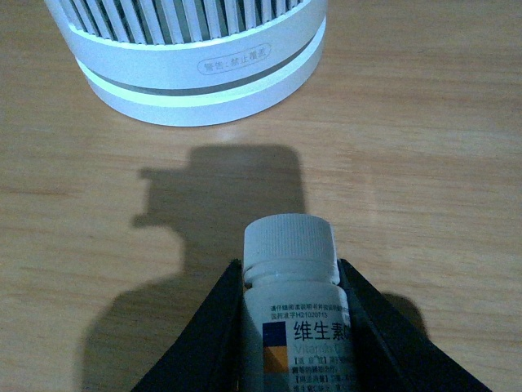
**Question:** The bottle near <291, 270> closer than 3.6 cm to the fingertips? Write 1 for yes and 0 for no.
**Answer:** 1

